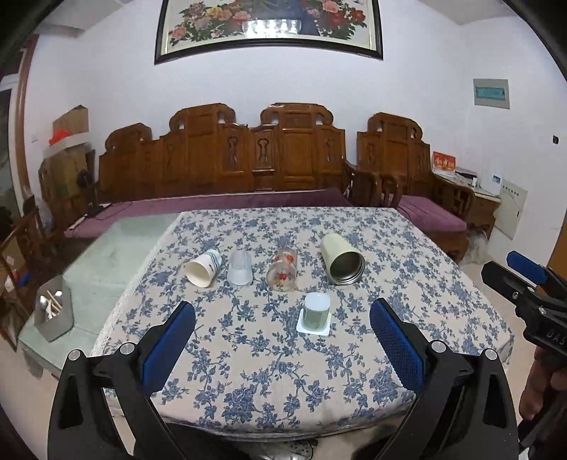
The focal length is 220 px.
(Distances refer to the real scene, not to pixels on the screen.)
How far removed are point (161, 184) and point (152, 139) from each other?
0.40 m

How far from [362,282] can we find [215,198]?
1165 mm

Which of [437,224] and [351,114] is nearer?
[437,224]

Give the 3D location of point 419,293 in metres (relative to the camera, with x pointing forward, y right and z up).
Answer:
(0.456, 0.339, -0.133)

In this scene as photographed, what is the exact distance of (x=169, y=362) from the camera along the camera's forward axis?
0.08 metres

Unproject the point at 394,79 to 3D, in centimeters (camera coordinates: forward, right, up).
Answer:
(123.4, 90.6, 131.2)

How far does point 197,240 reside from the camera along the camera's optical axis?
676 millimetres

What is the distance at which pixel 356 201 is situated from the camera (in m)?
1.26

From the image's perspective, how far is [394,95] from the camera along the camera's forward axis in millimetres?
1301

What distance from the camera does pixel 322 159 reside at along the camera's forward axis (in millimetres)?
1481

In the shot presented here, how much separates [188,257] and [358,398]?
55.1 cm

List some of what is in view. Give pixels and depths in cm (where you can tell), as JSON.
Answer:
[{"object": "clear plastic cup", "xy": [240, 266]}, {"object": "white square coaster", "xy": [314, 328], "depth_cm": 38.1}, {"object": "flowered glass", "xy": [282, 268]}, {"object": "white paper cup", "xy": [201, 268], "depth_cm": 46.7}, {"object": "wooden sofa", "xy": [247, 159], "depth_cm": 146.2}, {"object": "grey utensil holder", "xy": [54, 311]}]

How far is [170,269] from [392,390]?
58.8 centimetres

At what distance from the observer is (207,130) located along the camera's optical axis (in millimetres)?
1381

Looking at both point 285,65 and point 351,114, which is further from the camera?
point 351,114

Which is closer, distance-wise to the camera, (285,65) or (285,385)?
(285,385)

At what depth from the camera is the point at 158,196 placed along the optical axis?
4.913ft

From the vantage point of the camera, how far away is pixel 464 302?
406mm
